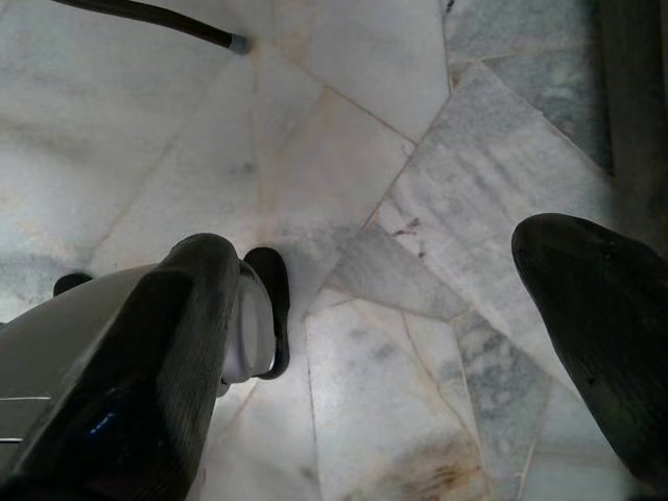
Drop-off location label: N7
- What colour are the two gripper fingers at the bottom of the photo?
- Black
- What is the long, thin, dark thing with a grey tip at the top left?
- It looks like a dark tube or hose with a grey end.
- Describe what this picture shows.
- Two dark gripper fingers point over a pale, grey-veined stone floor, with a rounded grey object with black parts at the lower left and a dark tube at the top left.
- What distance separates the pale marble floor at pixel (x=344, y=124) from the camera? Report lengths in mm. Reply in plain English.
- Its depth is about 619 mm.
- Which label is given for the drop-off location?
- The drop-off location is labelled N7.
